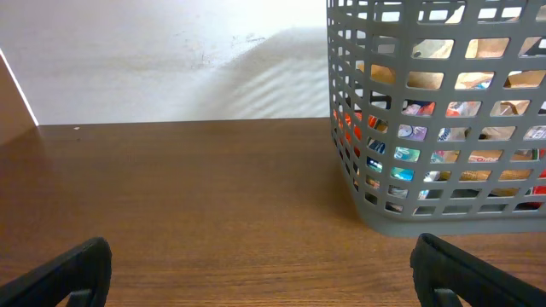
<question>In three-dimensional space, how far apart are the point at (252, 68) and the point at (473, 200) (cm)? No need to be exact. Leave out the unit.</question>
<answer>45</answer>
<question>Given the point at (255, 75) and the point at (67, 177), return the one farther from the camera.</question>
<answer>point at (255, 75)</answer>
<question>What depth would a depth sensor at the camera report for the point at (252, 68) (cm)? No need to be exact. Leave out the unit.</question>
<answer>58</answer>
<question>Estimate depth: the point at (403, 26). [cm] No need to be exact. Leave out the unit.</question>
<answer>19</answer>
<question>Please report the distance between the lens and the point at (473, 200). [cm] No need to be exact. Leave out the unit.</question>
<answer>27</answer>
